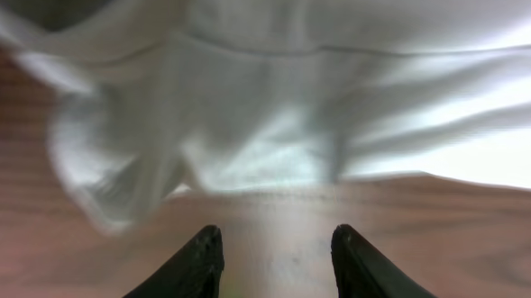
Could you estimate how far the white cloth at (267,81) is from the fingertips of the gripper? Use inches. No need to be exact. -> 2 inches
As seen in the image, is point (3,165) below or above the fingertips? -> above
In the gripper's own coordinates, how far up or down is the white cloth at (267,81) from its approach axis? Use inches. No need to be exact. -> up 2 inches
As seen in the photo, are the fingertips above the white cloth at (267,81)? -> no
